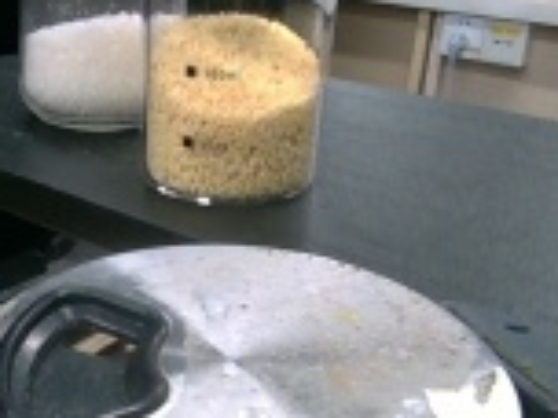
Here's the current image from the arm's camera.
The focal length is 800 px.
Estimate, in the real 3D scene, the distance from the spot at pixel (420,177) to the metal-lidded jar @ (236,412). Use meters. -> 0.223 meters
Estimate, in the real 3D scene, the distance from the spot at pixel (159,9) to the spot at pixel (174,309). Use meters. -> 0.170 meters
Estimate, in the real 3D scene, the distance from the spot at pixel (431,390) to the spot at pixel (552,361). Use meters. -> 0.017 meters
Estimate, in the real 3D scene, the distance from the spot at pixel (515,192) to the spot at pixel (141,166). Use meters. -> 0.126 meters
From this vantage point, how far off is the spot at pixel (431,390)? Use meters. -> 0.082 meters
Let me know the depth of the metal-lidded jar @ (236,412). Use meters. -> 0.076 meters
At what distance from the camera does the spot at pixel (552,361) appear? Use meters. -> 0.091 meters
